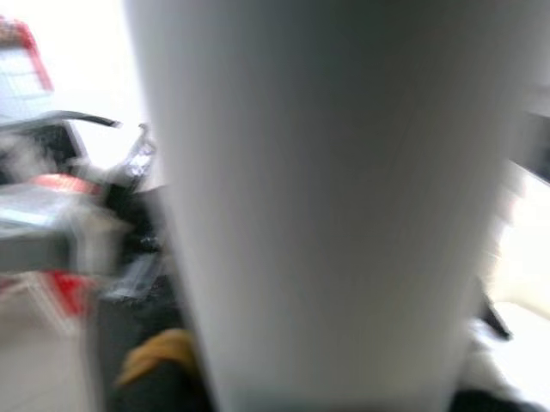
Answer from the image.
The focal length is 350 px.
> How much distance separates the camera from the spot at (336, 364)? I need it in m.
I'd say 0.075 m.
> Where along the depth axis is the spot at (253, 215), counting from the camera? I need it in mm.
Close to 61 mm.
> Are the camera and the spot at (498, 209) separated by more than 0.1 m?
No.
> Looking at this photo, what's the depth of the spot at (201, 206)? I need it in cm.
It's about 6.6 cm away.
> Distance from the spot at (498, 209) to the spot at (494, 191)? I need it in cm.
Around 0.6 cm.
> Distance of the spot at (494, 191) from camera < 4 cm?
No.
